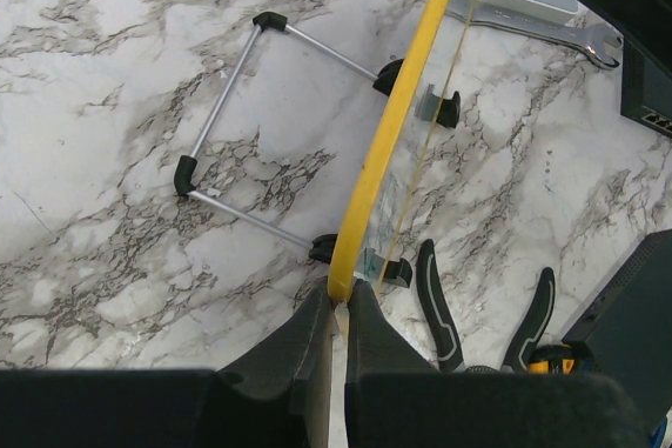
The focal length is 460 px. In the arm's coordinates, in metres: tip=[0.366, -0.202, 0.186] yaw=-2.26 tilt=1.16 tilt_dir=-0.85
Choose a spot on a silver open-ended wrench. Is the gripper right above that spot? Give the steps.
Silver open-ended wrench: pixel (589, 40)
Going straight down, the gripper lands at: (266, 324)
Gap right in the picture: about 0.304 m
Gap up in the picture: about 0.287 m
Picture right, in the arm's axes = (cos(yaw), sin(yaw)) = (cos(-2.26), sin(-2.26)) = (-0.636, -0.772)
Picture up, in the arm's axes = (-sin(yaw), cos(yaw)) = (0.772, -0.636)
Move = gap right * picture right + gap up * picture up = 0.304 * (-0.636, -0.772) + 0.287 * (0.772, -0.636) = (0.028, -0.417) m
Goal = tip + move = (0.366, -0.202) + (0.028, -0.417) = (0.394, -0.619) m
Distance to move = sqrt(0.028^2 + (-0.417)^2) = 0.418 m
Lined up (within 0.02 m)? 0.418 >= 0.02, so no
